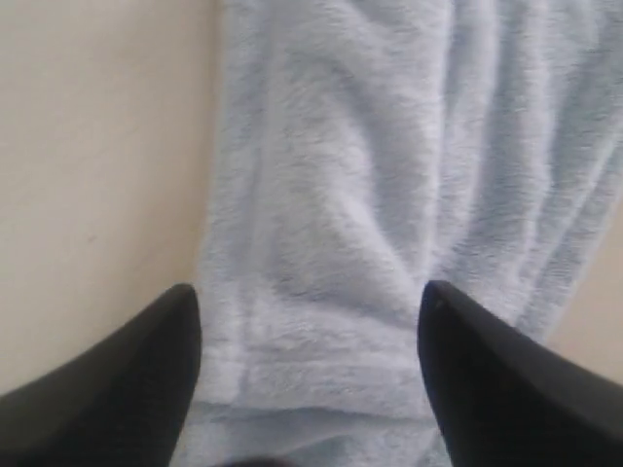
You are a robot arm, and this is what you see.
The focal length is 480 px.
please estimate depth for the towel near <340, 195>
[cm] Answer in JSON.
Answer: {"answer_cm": 18.1}
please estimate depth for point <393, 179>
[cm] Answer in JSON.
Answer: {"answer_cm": 18.5}
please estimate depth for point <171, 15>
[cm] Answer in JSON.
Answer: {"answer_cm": 18.6}
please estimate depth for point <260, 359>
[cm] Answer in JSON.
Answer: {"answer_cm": 18.8}
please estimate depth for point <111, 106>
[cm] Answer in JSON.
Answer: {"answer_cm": 18.1}
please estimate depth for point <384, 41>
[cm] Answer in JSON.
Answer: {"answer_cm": 19.2}
